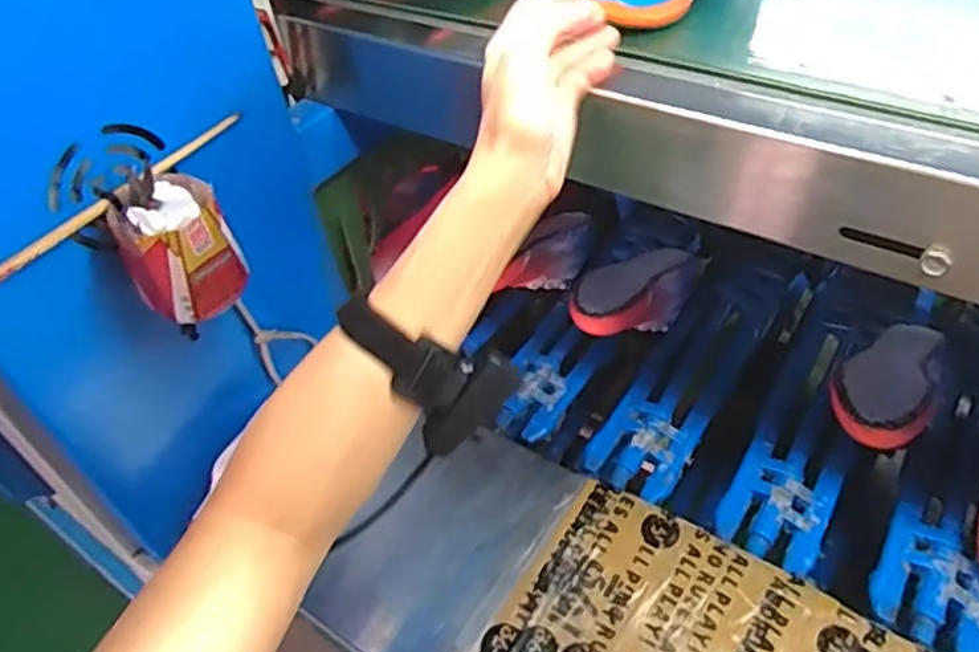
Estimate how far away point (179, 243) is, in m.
0.496
